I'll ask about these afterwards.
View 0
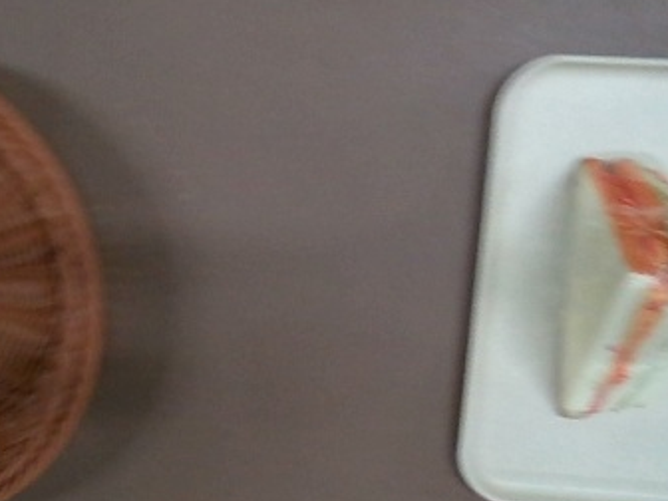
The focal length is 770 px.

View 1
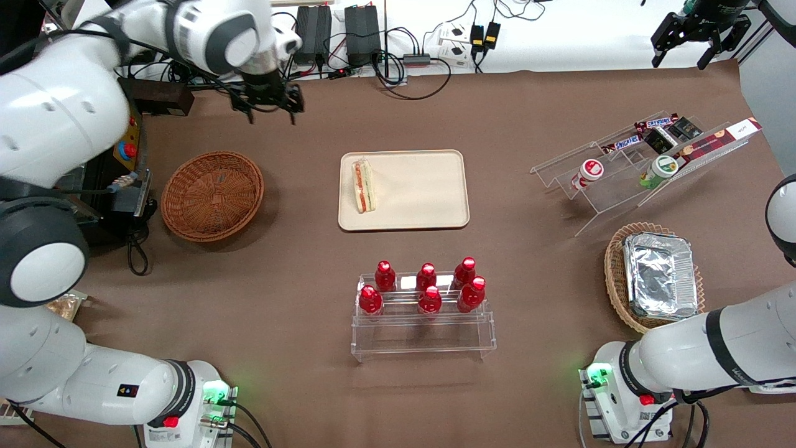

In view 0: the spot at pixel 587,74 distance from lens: 0.450 metres.
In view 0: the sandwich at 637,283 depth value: 0.368 metres.
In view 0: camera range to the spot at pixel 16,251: 0.448 metres.
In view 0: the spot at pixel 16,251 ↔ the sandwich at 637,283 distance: 0.337 metres.
